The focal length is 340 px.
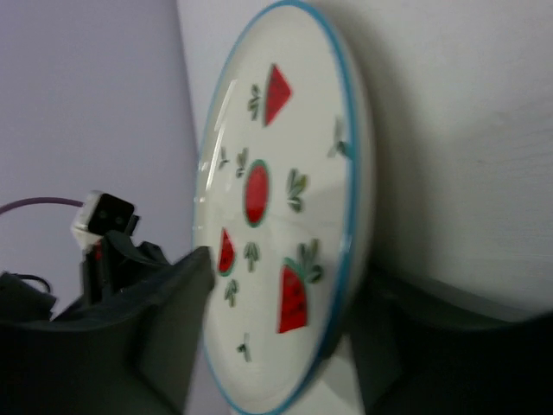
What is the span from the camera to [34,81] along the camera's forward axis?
0.608 m

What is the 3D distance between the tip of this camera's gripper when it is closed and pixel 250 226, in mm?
68

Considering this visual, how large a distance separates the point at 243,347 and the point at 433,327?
157 mm

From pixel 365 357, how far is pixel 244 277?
121mm

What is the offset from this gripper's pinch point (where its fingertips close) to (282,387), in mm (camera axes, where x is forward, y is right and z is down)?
(6, 4, 62)

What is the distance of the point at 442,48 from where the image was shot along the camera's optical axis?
8.4cm

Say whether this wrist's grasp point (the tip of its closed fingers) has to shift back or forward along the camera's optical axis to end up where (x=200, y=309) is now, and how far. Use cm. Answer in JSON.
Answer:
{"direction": "back", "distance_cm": 2.5}

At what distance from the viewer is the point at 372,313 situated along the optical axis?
0.092m

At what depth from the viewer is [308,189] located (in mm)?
150

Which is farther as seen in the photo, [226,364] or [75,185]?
[75,185]

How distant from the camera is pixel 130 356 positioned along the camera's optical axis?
6.7 cm

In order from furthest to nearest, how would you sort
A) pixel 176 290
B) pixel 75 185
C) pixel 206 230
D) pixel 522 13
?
pixel 75 185 → pixel 206 230 → pixel 176 290 → pixel 522 13

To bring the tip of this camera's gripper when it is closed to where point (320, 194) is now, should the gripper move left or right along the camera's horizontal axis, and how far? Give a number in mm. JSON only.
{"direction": "right", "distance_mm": 19}

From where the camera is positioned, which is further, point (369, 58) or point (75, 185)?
point (75, 185)

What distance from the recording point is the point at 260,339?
0.596 feet

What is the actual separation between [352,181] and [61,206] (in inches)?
25.71

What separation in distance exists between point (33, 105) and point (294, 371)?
685mm

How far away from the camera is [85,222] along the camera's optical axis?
328 mm

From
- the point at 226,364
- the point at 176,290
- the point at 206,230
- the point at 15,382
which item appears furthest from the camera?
the point at 206,230

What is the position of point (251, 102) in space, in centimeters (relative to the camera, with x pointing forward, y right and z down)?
(21.7, -1.4, -6.6)

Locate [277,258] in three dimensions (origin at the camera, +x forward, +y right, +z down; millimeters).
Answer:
(176, 2, 27)

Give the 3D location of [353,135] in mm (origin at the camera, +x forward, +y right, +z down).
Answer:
(107, 25, -22)

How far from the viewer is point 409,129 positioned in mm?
99

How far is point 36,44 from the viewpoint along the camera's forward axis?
0.611m

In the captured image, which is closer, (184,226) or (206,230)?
(206,230)

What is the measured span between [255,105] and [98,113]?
54.7cm

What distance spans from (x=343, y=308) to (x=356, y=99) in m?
0.067
